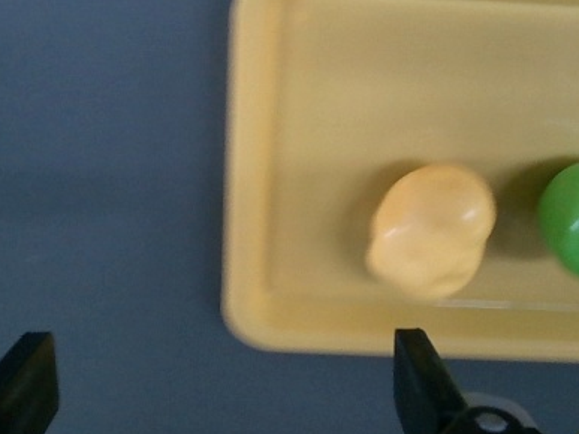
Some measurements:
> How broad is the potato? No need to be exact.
~69 millimeters
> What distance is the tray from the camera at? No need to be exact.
~357 millimeters
